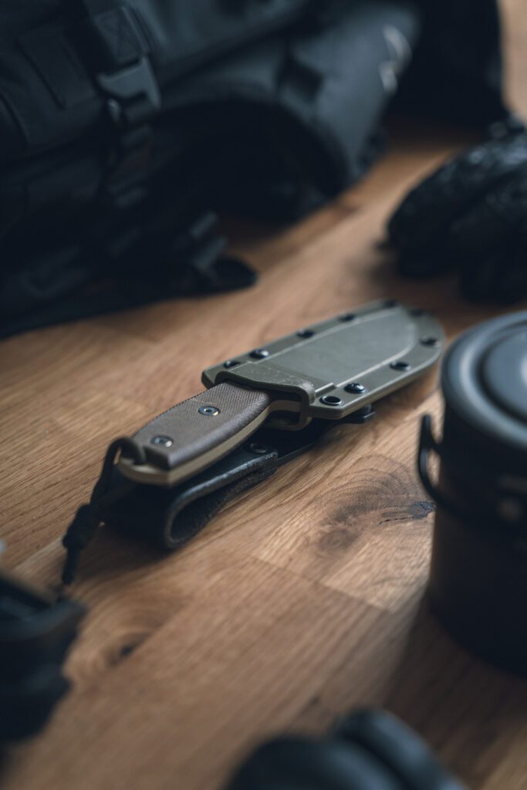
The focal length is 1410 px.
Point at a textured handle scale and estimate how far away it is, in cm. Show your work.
Position in the image: (202, 428)
Endpoints: (125, 470), (270, 393)
Apparent size = √((270 - 125)² + (470 - 393)²) = 164 px
True size ≈ 9.5 cm
Distance = focal length · true size / apparent size = 1410 · 9.5 / 164 = 81.7 cm
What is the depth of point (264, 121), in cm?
113.3
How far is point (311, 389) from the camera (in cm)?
85.7
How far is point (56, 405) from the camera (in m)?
0.948
